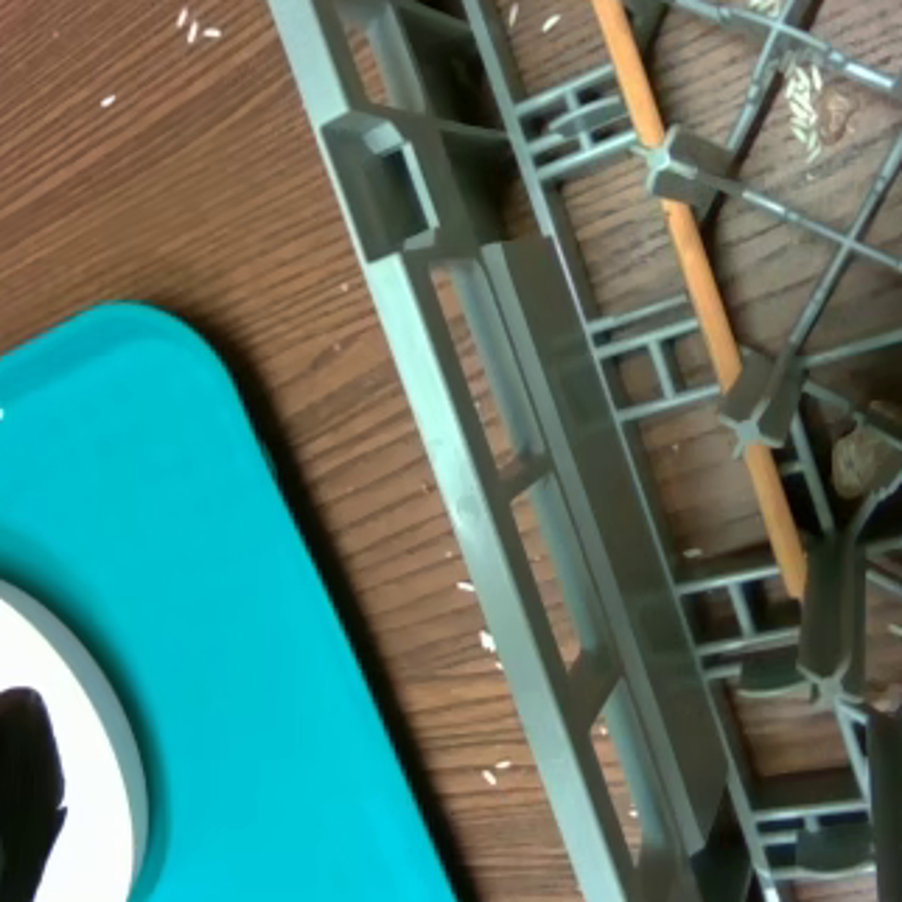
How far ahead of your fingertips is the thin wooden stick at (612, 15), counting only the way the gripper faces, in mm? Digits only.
179
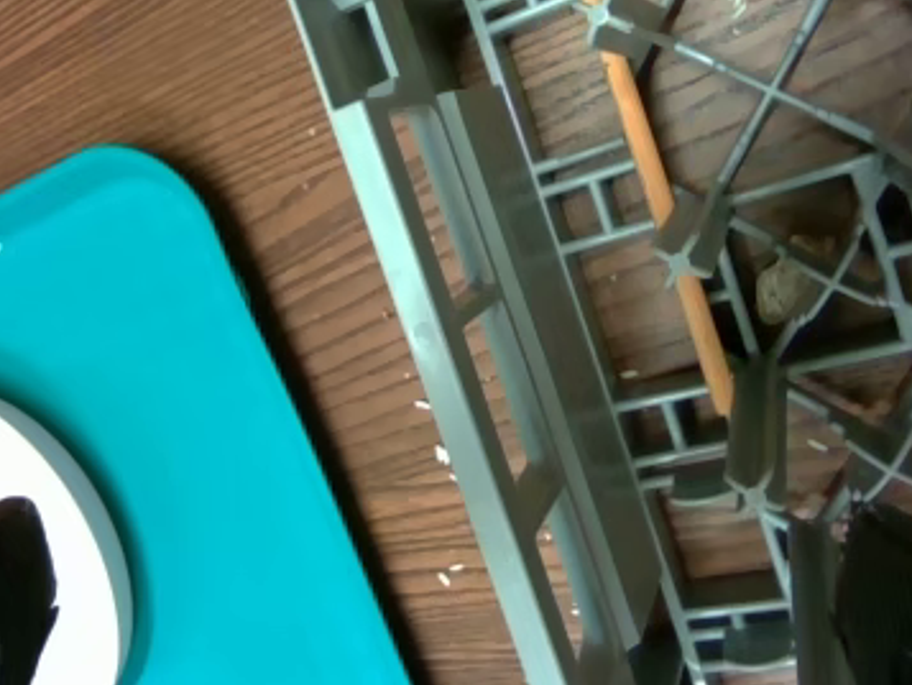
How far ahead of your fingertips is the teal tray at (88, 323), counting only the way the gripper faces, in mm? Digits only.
238
